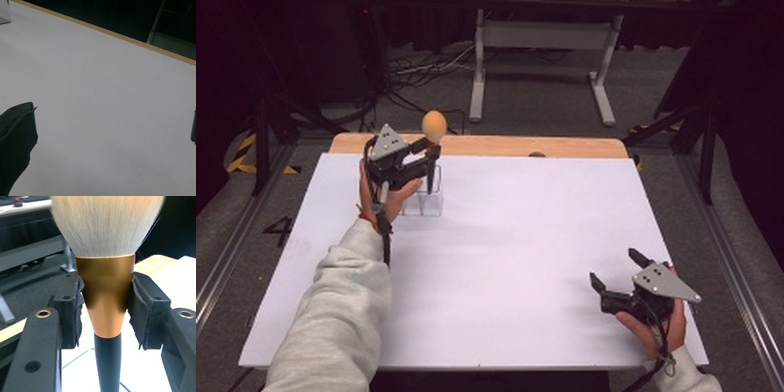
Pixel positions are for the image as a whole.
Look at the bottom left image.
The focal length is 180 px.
### Which one is deeper in the image, the surface at (86, 370) or the makeup brush at (105, 277)?
surface at (86, 370)

### Which one's further back, the surface at (4, 282) or the surface at (123, 279)?
surface at (4, 282)

### From the viewpoint of this shot, is the surface at (161, 376) under 60 centimeters away?
yes

### From the camera, how far is the surface at (126, 211) in centimetres? Round it.
7

### Report the point-to-point distance between the makeup brush at (105, 277) and the surface at (126, 211). Answer in centimetres. Round it.
3

### How far is the surface at (111, 288) from where the picture was taken in centimetres? Round it.
9

### Report the depth value at the surface at (137, 208). Answer in centimetres. Round it.
7

